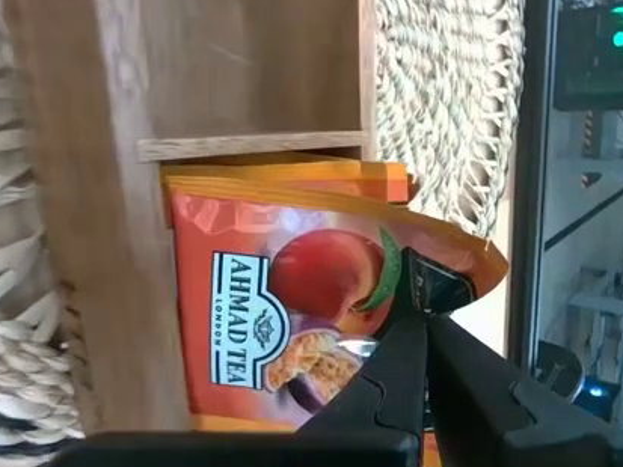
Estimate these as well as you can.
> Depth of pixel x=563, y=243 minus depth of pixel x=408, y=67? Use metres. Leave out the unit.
2.50
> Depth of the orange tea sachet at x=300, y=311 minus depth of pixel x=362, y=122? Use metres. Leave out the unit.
-0.03
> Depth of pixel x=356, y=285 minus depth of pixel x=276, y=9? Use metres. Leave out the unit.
-0.04
